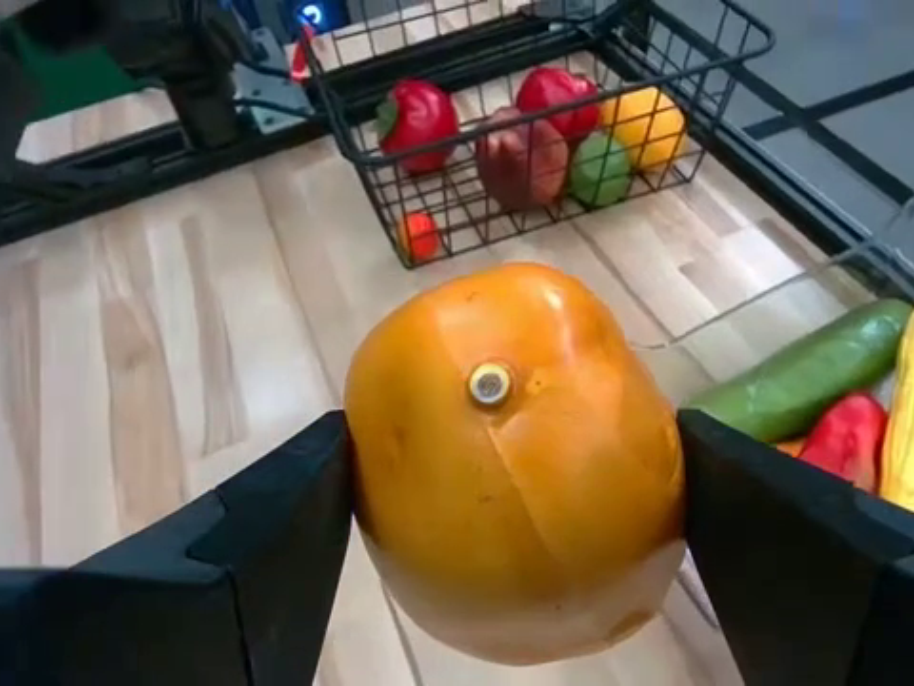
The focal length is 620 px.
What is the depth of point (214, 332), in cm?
44.3
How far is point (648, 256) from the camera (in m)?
0.449
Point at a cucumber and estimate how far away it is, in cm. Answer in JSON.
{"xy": [808, 372], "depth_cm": 32.6}
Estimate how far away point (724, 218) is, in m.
0.464
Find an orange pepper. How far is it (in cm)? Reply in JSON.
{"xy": [511, 448], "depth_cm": 8.0}
